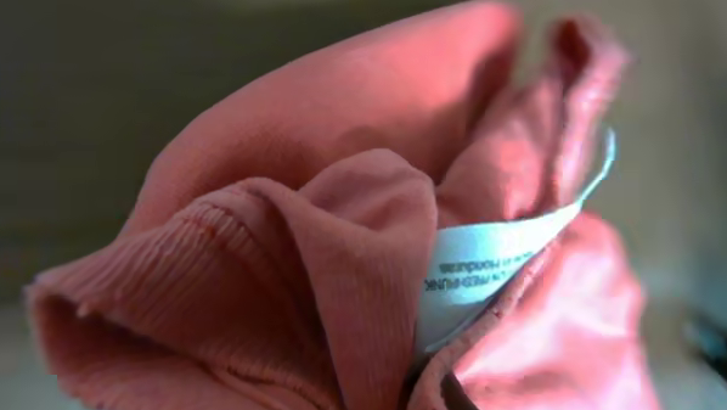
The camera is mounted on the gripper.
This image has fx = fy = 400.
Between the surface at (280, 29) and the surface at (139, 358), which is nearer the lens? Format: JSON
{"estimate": "surface at (139, 358)"}
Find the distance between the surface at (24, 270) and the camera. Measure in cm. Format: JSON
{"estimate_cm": 12.3}
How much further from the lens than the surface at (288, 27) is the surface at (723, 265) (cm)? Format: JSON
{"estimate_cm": 12.8}
